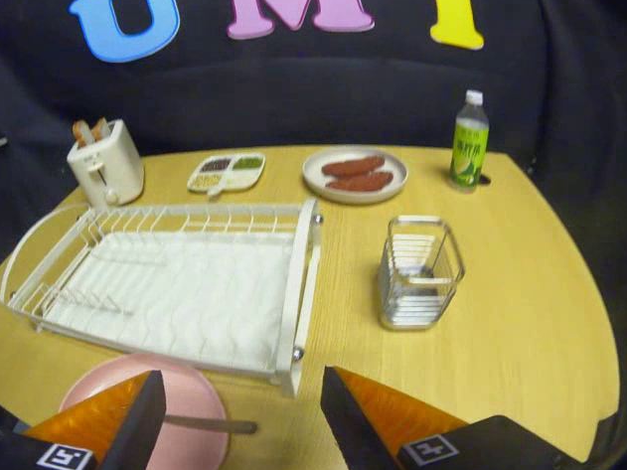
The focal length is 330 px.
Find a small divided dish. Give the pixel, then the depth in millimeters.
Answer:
[228,173], 665 millimeters

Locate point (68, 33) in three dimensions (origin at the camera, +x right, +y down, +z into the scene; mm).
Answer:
(-624, -675, 535)

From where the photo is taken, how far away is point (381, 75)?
0.701m

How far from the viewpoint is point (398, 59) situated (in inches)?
26.30

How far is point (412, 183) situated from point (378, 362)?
40.9 cm

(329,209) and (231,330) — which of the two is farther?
(329,209)

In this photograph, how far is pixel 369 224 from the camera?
1.661 ft

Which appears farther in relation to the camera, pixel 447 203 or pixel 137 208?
pixel 447 203

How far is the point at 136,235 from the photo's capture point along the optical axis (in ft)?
1.636

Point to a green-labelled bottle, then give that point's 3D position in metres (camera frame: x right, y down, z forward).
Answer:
(471, 139), at (0.282, -0.186, 0.497)

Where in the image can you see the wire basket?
[419, 271]

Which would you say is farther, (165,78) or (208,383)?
(165,78)

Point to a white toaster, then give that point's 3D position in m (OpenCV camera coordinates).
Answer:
[105,163], at (-0.399, -0.170, 0.533)

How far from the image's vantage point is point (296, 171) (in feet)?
2.207

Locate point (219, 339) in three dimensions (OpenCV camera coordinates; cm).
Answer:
(-10.2, 13.5, 33.8)

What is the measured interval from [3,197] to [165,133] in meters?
0.637

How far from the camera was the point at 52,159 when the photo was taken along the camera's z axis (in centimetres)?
82.7

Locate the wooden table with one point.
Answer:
(523, 355)

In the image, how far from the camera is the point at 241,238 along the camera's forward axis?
477 mm

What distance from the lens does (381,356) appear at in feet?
1.027

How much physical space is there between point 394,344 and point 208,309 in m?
0.226

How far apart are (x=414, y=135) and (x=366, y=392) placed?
2.724 feet

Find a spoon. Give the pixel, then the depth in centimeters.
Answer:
[212, 424], 24.9 centimeters
